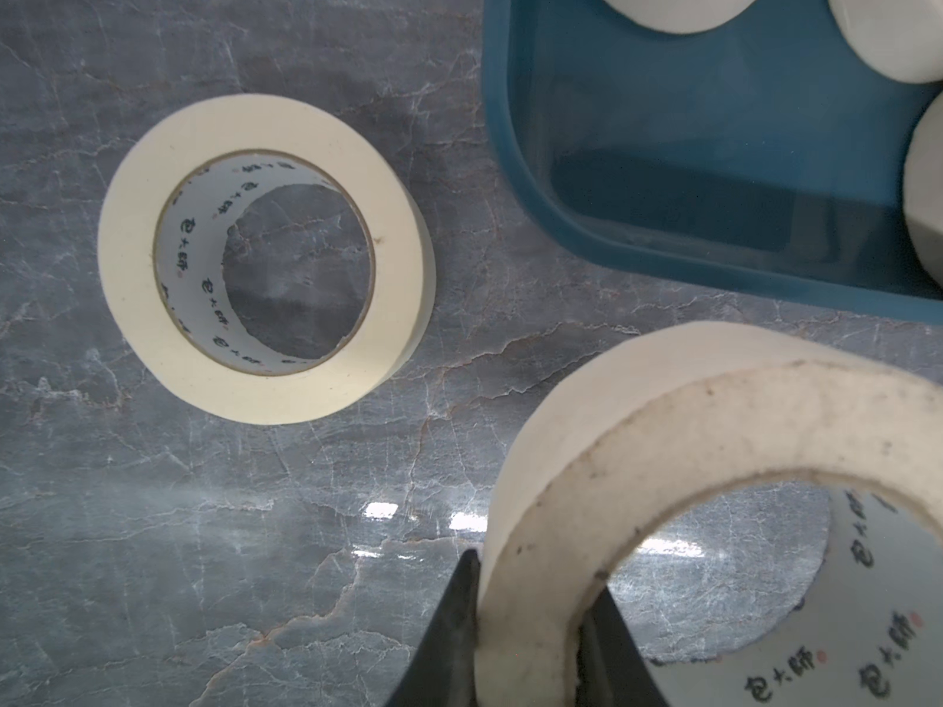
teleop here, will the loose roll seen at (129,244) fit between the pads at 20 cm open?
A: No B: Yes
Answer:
B
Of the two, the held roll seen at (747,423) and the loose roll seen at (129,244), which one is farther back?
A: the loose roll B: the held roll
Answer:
A
